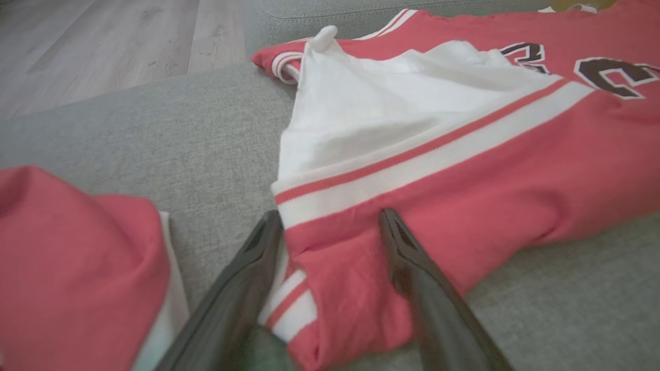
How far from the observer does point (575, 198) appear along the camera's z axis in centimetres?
7.9

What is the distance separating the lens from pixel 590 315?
0.075 m

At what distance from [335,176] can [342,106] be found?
1.59 inches

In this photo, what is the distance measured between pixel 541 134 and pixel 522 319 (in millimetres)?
72

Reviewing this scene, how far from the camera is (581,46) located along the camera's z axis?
18.0cm

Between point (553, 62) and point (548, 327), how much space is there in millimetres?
176

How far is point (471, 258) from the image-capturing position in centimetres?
8.2

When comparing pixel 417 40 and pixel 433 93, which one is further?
pixel 417 40

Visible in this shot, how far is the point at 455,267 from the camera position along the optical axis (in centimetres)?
8.1

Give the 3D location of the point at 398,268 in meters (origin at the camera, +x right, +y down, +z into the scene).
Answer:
(0.021, 0.023, 0.079)

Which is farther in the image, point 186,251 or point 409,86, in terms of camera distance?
point 409,86

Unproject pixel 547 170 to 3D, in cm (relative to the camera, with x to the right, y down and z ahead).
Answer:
(8.0, -1.0, 9.1)

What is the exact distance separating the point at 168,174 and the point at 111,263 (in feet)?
0.214

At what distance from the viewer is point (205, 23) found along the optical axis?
1163 mm

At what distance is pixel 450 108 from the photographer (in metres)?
0.120

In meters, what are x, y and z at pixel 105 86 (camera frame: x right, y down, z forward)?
(-0.820, -0.403, 0.879)

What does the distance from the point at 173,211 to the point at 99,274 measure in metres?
0.046

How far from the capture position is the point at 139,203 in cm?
8.8

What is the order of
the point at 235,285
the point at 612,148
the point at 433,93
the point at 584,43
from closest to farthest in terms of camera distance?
1. the point at 235,285
2. the point at 612,148
3. the point at 433,93
4. the point at 584,43

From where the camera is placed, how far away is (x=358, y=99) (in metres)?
0.120

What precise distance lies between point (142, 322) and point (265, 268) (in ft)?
0.110

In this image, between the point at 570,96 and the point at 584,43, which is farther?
the point at 584,43

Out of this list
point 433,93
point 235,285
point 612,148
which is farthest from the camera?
point 433,93
